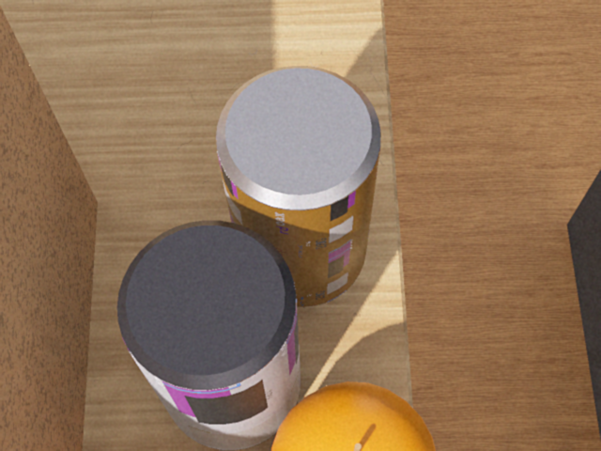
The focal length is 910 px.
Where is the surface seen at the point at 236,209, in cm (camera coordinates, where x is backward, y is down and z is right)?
(-38.2, -0.7, -2.7)

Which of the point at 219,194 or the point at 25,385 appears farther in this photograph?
the point at 219,194

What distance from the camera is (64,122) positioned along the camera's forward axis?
0.505m

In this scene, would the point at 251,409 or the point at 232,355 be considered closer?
the point at 232,355

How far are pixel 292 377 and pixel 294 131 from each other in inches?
4.09

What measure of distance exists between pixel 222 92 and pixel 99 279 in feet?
0.415

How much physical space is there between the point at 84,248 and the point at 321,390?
143 mm

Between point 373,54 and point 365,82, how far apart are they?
0.064 ft

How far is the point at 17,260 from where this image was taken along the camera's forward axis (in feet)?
1.123

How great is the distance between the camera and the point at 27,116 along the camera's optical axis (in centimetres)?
36.3

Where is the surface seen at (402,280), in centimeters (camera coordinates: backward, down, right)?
(-46.5, 2.8, 5.2)

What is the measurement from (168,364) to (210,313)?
2.4 cm

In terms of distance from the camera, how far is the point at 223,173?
14.44 inches

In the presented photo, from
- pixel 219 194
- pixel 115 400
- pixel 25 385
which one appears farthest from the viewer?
pixel 219 194

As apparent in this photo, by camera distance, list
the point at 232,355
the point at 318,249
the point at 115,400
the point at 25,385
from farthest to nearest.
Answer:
the point at 115,400
the point at 318,249
the point at 25,385
the point at 232,355

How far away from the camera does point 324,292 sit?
0.440m

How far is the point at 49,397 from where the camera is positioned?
37.8 centimetres

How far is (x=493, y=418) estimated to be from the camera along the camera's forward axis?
1173 millimetres

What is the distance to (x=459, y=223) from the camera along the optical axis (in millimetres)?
1288

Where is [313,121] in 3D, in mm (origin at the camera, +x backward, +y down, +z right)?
(-362, -41, 5)

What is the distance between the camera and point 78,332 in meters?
0.432

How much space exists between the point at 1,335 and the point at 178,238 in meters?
0.072
